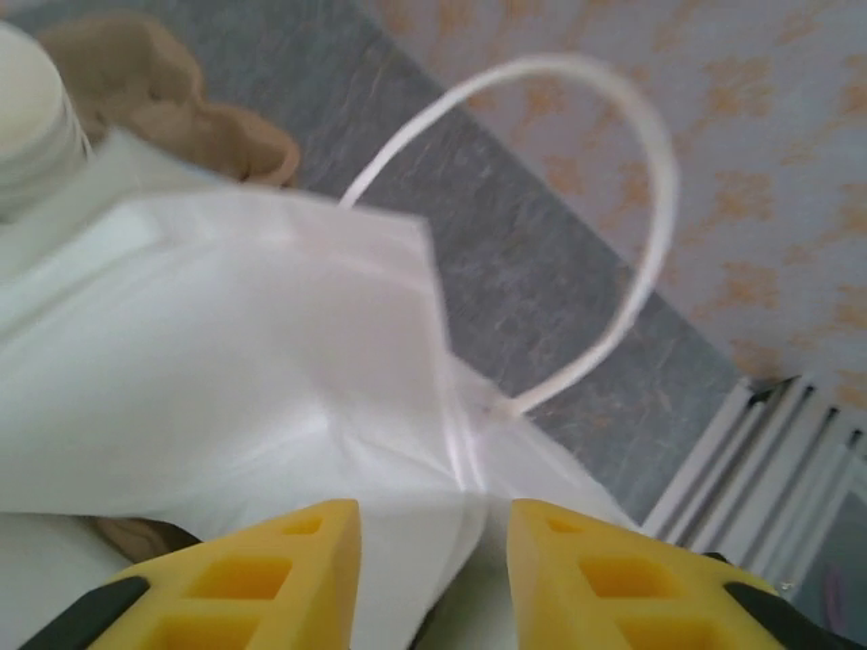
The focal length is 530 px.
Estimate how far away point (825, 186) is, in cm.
41.7
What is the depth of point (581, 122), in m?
0.541
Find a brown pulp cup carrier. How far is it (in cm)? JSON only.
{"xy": [130, 77], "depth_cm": 41.9}
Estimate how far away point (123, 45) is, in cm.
40.1
